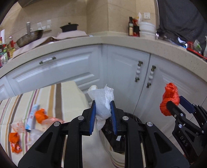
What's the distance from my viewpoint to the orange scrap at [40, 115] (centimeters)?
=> Maybe 17 centimeters.
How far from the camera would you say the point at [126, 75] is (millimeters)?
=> Depth: 481 millimeters.
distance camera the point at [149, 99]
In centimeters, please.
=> That's 39 centimeters.
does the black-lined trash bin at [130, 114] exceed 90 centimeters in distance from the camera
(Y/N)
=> N.
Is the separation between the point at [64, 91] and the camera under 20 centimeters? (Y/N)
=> N.
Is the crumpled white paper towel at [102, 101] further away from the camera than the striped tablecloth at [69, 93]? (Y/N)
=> N.
